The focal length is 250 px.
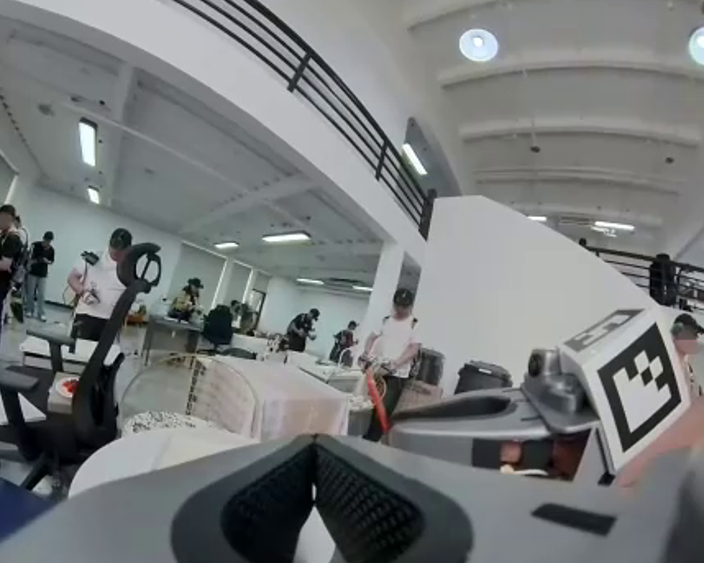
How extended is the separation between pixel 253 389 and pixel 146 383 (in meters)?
2.399

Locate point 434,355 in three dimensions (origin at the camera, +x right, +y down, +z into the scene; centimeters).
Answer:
(101.1, 87.2, 289.3)

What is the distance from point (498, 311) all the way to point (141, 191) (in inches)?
242.36

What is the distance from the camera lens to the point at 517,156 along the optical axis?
533.3 cm

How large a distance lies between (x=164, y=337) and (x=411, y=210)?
14.330 ft

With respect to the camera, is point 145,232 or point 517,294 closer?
point 517,294

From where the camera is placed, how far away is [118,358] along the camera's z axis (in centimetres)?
66.2

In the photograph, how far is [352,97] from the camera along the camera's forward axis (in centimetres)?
261.9

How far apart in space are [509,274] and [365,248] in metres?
2.290

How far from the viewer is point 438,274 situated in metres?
3.852

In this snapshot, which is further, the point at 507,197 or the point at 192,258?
the point at 507,197

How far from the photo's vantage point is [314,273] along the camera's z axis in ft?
18.243

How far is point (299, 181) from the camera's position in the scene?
266.8 centimetres

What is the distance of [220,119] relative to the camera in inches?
75.63

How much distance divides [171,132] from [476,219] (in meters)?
4.340

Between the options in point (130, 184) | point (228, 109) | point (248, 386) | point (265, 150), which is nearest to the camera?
point (248, 386)

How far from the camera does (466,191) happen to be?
19.477 feet

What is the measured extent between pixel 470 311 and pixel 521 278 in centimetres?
89.7

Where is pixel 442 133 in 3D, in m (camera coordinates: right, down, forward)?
(1.824, -2.923, 4.598)

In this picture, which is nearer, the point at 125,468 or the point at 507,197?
the point at 125,468

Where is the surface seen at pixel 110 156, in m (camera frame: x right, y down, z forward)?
(-3.137, -1.852, 2.284)

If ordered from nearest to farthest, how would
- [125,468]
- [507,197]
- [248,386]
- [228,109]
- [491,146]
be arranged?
[125,468] < [248,386] < [228,109] < [491,146] < [507,197]

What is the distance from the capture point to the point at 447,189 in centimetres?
571.7
